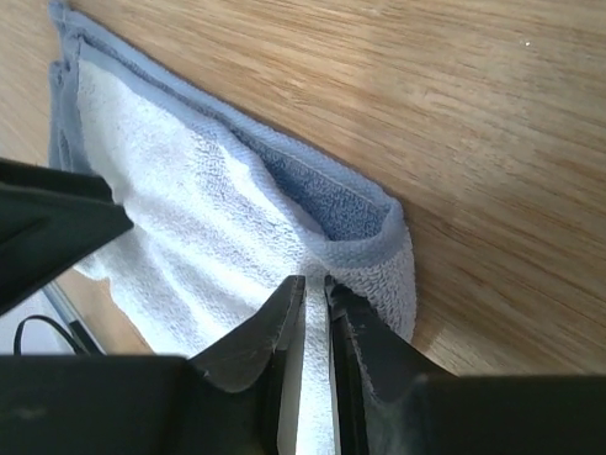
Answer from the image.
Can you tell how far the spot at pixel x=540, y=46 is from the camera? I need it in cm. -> 8.4
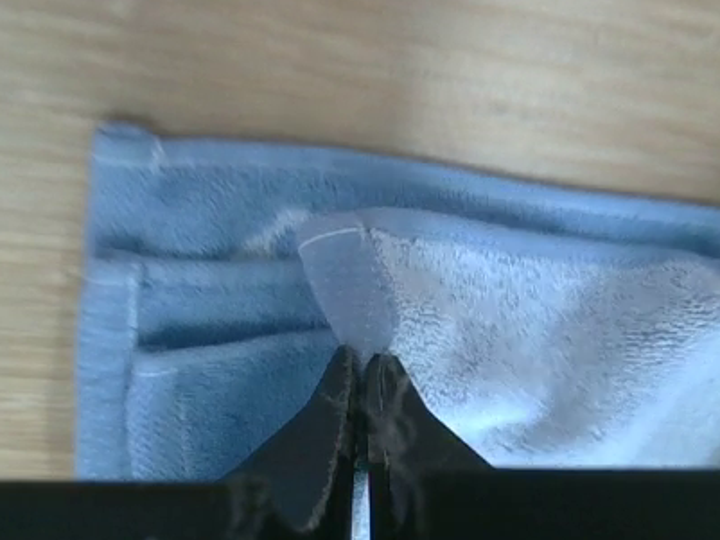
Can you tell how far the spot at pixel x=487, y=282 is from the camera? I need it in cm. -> 19.6
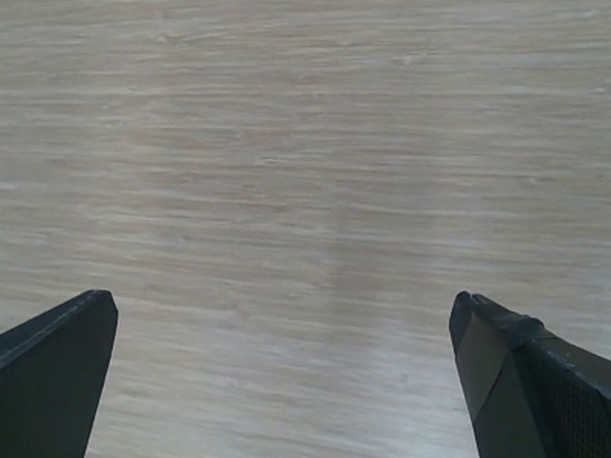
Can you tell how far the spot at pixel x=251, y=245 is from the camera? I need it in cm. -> 36.4
